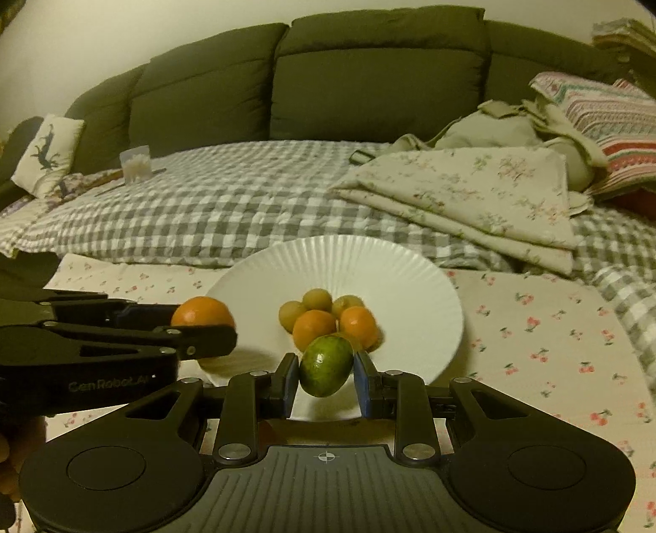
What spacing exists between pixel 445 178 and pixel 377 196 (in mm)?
136

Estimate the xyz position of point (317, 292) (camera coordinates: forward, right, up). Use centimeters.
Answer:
(27.2, -0.9, -2.3)

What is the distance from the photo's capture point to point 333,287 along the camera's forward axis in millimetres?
301

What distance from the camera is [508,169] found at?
38.5 cm

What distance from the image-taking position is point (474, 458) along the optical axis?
49 mm

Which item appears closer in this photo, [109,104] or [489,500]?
[489,500]

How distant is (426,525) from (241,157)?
72.2cm

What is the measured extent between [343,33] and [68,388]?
3.052 ft

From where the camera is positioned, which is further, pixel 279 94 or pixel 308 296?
pixel 279 94

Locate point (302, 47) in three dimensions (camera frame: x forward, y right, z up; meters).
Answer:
(0.742, -0.073, 0.629)

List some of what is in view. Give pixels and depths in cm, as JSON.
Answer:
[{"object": "orange", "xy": [202, 312], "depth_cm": 17.8}, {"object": "green lime", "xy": [325, 365], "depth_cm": 13.2}]

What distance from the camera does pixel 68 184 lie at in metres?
0.74

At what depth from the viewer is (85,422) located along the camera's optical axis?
186 millimetres

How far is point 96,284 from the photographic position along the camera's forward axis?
374mm

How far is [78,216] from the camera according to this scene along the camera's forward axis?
0.46 meters

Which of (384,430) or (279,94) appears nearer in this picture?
(384,430)

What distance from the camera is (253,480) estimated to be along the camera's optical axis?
0.152 ft

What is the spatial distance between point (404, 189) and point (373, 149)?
0.36 metres
